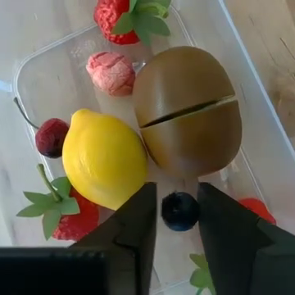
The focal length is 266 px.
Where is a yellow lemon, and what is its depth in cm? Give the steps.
Location: (105, 160)
Edges: (63, 148), (147, 173)
Size in the image = √((147 − 63)² + (173 − 148)²) = 88 px
Real size ≈ 4.5 cm
Distance = focal length × real size / size in the image = 266 × 4.5 / 88 = 13.6 cm
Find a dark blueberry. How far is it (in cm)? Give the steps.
Location: (180, 212)
Edges: (161, 211), (200, 211)
Size in the image = 200 − 161 = 39 px
Real size ≈ 1.4 cm
Distance = focal length × real size / size in the image = 266 × 1.4 / 39 = 9.5 cm
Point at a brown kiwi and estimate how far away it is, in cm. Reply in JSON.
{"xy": [188, 111], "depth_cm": 11.9}
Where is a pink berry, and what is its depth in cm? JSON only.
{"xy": [111, 72], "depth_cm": 14.3}
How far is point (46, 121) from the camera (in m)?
0.157
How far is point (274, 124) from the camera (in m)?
0.160
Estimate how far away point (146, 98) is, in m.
0.126
